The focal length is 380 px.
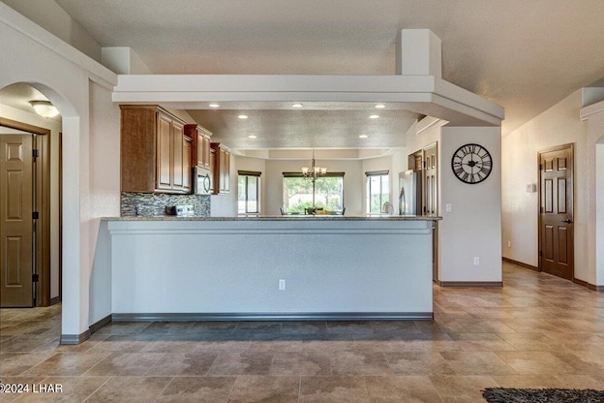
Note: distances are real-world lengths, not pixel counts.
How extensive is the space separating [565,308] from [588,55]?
295 centimetres

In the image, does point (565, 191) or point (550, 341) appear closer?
point (550, 341)

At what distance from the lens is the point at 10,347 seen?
315 centimetres

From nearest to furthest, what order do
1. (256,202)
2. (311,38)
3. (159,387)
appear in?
1. (159,387)
2. (311,38)
3. (256,202)

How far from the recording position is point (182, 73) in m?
4.52

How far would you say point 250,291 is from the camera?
3790mm

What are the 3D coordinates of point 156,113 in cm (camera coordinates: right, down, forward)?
(-151, -91, 390)

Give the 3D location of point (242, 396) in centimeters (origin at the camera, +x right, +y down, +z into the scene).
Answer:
(-37, 121, 235)

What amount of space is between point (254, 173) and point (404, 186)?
4711 millimetres

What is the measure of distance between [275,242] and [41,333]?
7.56 ft

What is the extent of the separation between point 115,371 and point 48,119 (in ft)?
10.4

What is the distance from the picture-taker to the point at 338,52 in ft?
13.3

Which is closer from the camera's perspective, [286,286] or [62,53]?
[62,53]

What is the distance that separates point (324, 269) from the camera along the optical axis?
12.5ft

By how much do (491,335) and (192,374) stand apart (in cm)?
258

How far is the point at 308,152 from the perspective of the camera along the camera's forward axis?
10885 mm

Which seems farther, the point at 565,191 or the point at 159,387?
the point at 565,191

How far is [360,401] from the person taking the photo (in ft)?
7.54

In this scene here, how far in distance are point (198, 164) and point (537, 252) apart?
5872 millimetres

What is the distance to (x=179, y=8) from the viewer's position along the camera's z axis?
3262 millimetres

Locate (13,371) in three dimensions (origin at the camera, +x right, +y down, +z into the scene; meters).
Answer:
(-2.06, 1.21, 2.69)

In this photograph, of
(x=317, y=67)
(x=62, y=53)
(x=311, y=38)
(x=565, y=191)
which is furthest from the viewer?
(x=565, y=191)

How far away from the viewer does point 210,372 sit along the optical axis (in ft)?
8.76
